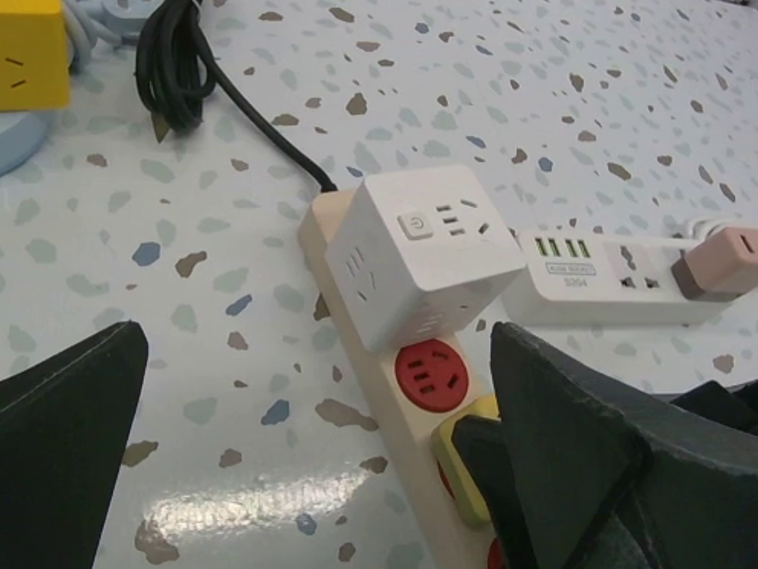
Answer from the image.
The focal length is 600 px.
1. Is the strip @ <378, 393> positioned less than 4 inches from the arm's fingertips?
No
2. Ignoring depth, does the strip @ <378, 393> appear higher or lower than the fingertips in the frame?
In the frame, the strip @ <378, 393> appears lower than the fingertips.
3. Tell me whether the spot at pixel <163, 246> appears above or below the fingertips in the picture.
In the picture, the spot at pixel <163, 246> is above the fingertips.
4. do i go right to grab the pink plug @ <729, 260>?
Yes
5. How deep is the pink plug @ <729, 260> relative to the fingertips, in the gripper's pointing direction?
13.0 centimetres in the pointing direction.
